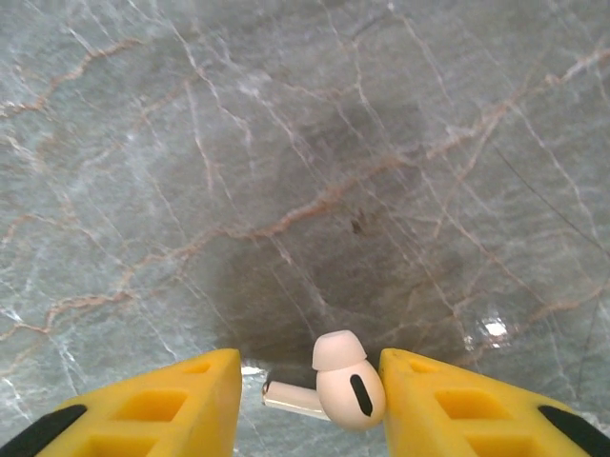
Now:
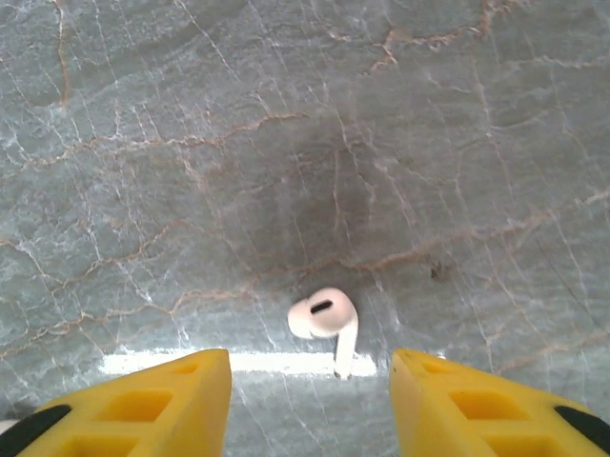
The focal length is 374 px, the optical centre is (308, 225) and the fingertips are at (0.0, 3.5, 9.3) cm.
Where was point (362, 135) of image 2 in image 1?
[214, 51]
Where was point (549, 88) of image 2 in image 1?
out of view
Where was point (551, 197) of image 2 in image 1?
[507, 81]
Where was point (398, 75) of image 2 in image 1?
out of view
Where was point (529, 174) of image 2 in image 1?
[465, 53]
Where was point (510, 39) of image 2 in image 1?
out of view
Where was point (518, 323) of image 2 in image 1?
[495, 278]
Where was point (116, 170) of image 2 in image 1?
out of view
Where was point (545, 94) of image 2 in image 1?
out of view
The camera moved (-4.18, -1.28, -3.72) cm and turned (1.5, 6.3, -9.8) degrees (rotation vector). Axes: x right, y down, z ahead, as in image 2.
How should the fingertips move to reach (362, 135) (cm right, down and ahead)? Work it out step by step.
Same point in image 1: (214, 51)
Lens distortion: small
With the camera's turn undone = (214, 51) rotated by (-1.5, -6.3, 9.8) degrees = (202, 41)
Disparity in x = 202 - 362 = -160 px
Pixels from centre = 202 - 308 = -106 px
Depth = (focal length * move right - pixels from centre * move ahead) / disparity = (374 * (-4.18) - (-106) * (-3.72)) / (-160) = (-1563.32 - 394.32) / (-160) = -1957.64 / (-160) = 12.2 cm
Right of the camera = (x - centre x) * depth / focal length = (362 - 308) * 12.2 / 374 = 1.8 cm
Down from the camera = (y - centre y) * depth / focal length = (135 - 225) * 12.2 / 374 = -2.9 cm
Offset = (right, down, depth) - fingertips = (1.8, -2.9, 12.2) - (0.0, 3.5, 9.3) = (1.8, -6.4, 2.9) cm
Would closing now pinch that exact spot? no
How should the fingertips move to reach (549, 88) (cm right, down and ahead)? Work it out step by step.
Same point in image 1: out of view, so can't triangulate
Estimated depth ~ 11.7 cm
Right of the camera = (x - centre x) * depth / focal length = (549 - 308) * 11.7 / 374 = 7.5 cm
Down from the camera = (y - centre y) * depth / focal length = (88 - 225) * 11.7 / 374 = -4.3 cm
Offset = (right, down, depth) - fingertips = (7.5, -4.3, 11.7) - (0.0, 3.5, 9.3) = (7.5, -7.8, 2.4) cm
Would closing now pinch that exact spot? no
